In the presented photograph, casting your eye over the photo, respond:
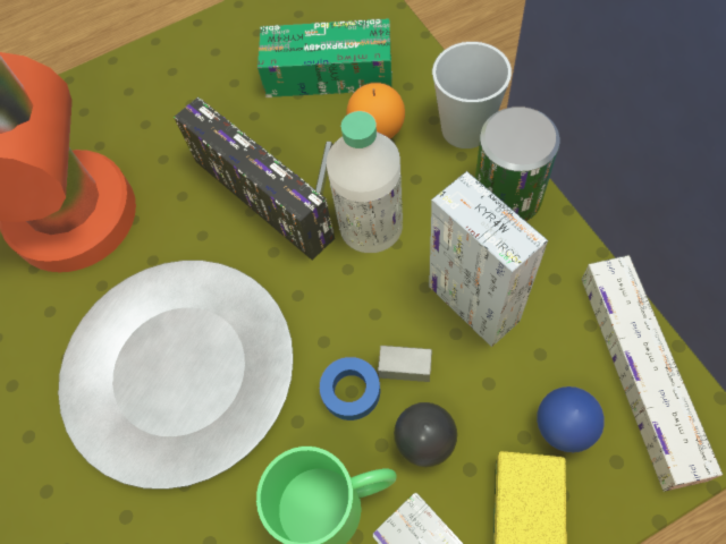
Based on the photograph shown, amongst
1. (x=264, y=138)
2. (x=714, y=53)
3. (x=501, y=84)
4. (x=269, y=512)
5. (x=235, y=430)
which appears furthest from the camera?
(x=714, y=53)

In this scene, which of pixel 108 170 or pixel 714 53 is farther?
pixel 714 53

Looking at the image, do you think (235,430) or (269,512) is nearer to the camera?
(269,512)

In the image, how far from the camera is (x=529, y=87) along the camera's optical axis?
1391 millimetres

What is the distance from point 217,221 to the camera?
2.530 feet

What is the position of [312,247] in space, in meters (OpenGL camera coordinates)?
(-0.052, 0.025, -0.721)

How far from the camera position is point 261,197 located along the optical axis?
0.707 m

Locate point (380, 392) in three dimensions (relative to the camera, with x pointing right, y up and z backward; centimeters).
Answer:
(1.7, -11.6, -67.4)

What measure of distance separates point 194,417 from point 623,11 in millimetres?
837

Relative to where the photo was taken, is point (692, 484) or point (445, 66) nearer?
point (692, 484)

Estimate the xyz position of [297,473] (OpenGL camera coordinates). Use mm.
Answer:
(-59, -183, -634)

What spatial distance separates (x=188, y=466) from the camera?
2.115 feet

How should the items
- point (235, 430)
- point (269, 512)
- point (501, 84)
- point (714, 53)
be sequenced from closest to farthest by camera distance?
point (269, 512) < point (235, 430) < point (501, 84) < point (714, 53)

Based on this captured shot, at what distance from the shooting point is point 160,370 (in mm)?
696

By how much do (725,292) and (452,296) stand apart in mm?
674

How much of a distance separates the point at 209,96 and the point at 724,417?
2.153 feet

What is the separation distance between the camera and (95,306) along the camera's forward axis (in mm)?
721

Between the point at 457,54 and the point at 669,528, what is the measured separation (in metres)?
1.026

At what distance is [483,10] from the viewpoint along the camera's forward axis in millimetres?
1902

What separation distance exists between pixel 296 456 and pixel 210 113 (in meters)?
0.366

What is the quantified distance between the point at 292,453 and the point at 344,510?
94 millimetres

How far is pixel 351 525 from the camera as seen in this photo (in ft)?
1.902

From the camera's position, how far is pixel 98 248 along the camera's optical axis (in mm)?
739
